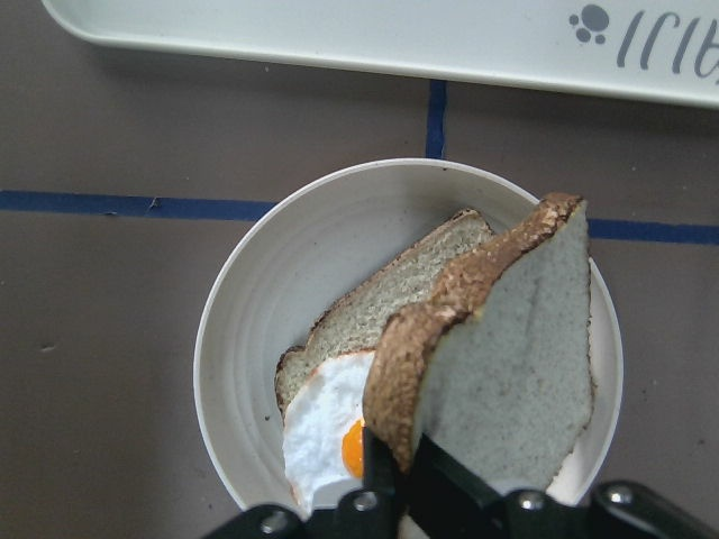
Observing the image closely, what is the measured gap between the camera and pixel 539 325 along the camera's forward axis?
163 mm

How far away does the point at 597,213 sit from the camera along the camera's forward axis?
268mm

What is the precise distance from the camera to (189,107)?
0.259 m

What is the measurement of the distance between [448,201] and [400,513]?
16.1cm

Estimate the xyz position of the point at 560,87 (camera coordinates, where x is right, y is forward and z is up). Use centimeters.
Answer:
(9.8, 25.7, 9.0)

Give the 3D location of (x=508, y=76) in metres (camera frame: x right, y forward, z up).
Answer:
(0.072, 0.256, 0.095)

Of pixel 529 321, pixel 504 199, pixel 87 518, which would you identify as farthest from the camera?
pixel 87 518

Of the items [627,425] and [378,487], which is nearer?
[378,487]

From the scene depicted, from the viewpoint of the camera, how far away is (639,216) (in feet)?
0.881

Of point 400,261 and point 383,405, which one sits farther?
point 400,261

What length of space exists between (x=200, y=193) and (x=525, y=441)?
7.34 inches

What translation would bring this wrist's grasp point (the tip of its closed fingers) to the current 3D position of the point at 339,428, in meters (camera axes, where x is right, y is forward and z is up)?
(-0.022, 0.079, -0.015)

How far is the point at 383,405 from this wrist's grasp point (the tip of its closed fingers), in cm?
3.0

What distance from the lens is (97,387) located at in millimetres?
263

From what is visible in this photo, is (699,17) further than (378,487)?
Yes

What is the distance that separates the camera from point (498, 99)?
0.864 feet

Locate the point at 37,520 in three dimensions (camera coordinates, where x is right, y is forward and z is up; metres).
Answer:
(-0.165, 0.264, -0.128)

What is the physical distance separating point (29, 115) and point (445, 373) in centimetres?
24.3

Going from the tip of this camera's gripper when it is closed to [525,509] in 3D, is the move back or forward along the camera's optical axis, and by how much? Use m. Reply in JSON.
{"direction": "back", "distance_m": 0.052}

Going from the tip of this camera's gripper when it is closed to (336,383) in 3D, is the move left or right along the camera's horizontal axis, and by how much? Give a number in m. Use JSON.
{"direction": "left", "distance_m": 0.023}

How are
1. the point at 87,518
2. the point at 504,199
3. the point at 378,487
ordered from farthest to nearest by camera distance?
the point at 87,518 → the point at 504,199 → the point at 378,487

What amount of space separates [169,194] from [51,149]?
2.43 inches

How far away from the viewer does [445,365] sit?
140mm

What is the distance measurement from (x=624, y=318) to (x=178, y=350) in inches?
9.02

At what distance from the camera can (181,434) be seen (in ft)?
0.870

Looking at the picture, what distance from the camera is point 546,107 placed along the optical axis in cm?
26.4

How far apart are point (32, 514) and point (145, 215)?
6.45 inches
